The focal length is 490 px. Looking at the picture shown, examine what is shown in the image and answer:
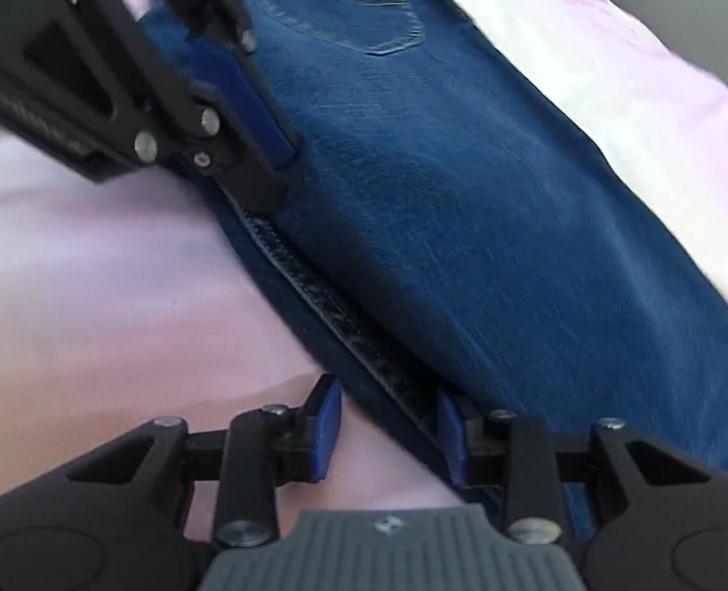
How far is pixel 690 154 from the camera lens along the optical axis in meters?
0.338

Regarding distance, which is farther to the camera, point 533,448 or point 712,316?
point 712,316

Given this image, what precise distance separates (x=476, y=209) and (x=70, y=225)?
0.156 metres

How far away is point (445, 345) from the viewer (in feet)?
0.503

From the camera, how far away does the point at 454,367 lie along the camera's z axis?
14.9cm

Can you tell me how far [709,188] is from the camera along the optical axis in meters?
0.314

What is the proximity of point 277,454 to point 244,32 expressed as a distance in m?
0.158

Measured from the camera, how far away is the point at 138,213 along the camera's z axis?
0.157 metres

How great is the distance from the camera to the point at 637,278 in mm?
208

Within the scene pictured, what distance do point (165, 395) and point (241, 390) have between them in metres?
0.023

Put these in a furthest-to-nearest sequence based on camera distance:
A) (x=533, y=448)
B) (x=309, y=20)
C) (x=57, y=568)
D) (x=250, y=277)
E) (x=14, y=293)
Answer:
(x=309, y=20), (x=250, y=277), (x=14, y=293), (x=533, y=448), (x=57, y=568)

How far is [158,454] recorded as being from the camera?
77mm

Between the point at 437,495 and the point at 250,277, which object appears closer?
the point at 437,495

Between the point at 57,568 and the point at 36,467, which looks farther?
the point at 36,467

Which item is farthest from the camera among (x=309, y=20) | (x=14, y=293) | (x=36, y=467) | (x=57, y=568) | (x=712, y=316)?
(x=309, y=20)

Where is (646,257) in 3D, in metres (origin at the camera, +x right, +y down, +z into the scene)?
(0.145, -0.019, 0.223)

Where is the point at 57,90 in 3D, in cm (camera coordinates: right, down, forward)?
(-6.7, -4.3, 8.4)

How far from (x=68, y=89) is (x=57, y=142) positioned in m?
0.014

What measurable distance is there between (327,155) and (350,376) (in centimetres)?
8.9

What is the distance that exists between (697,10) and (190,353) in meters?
1.027

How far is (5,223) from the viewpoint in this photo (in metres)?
0.134

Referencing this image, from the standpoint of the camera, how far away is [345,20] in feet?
0.964

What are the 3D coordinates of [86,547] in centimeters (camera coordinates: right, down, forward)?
(-3.7, 3.3, 5.1)
